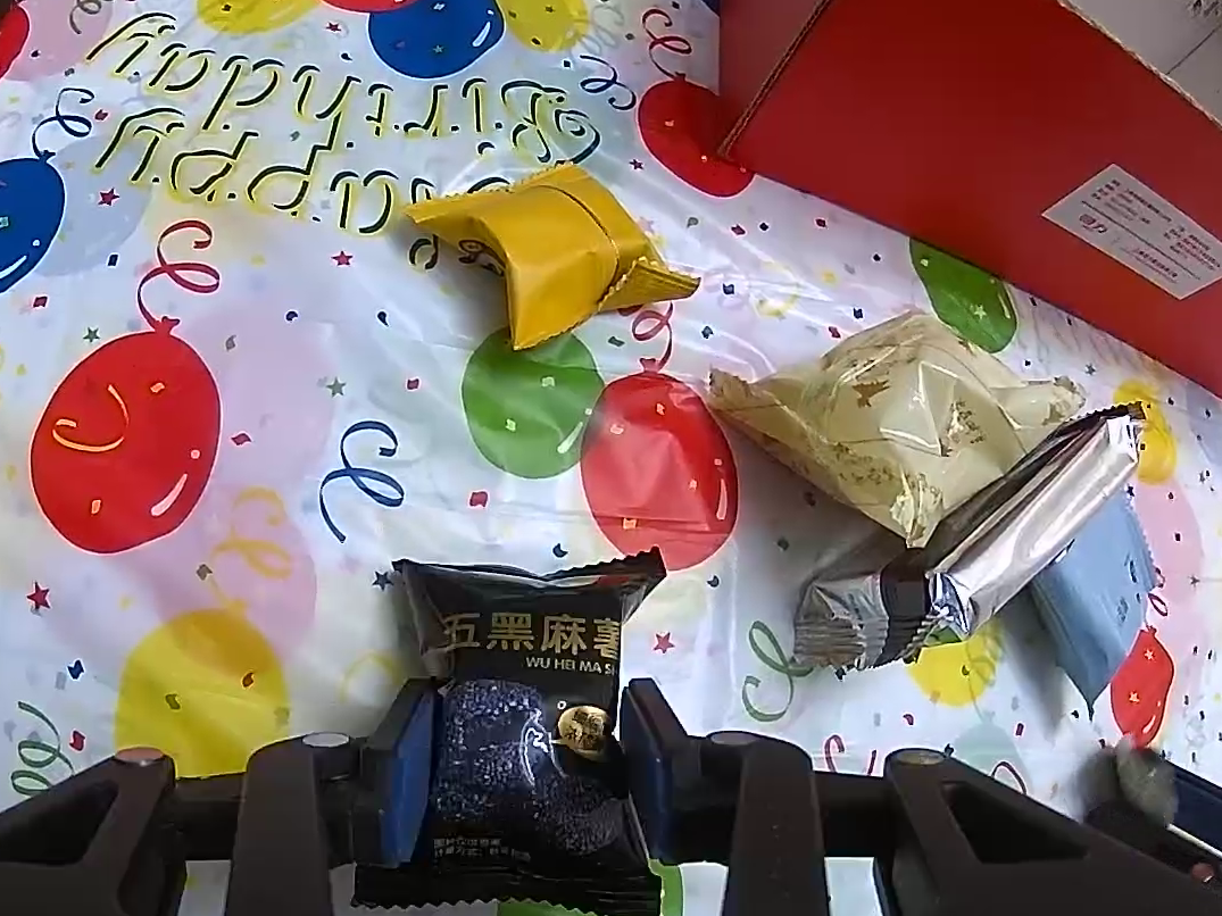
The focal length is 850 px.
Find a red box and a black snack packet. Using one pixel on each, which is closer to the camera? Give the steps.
Red box: at (1115, 147), depth ≈ 18.6 cm
Black snack packet: at (528, 814), depth ≈ 13.9 cm
Depths: 13.9 < 18.6
Closer: black snack packet
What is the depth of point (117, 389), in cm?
18.1
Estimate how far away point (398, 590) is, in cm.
18.4
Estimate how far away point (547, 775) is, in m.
0.14
